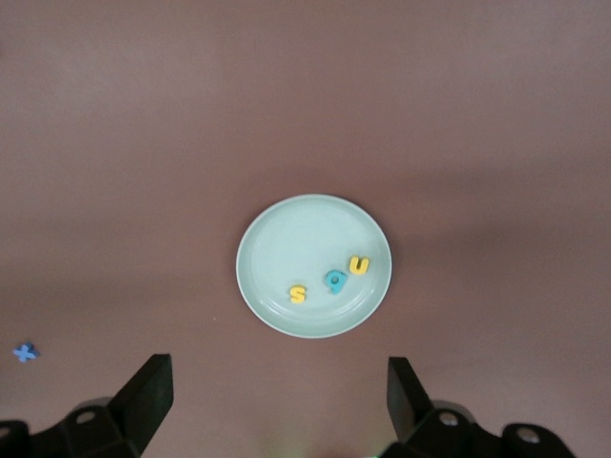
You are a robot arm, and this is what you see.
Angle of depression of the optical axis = 72°
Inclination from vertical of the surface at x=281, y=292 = 86°
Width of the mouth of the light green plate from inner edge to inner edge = 18.8cm
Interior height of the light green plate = 2.0cm
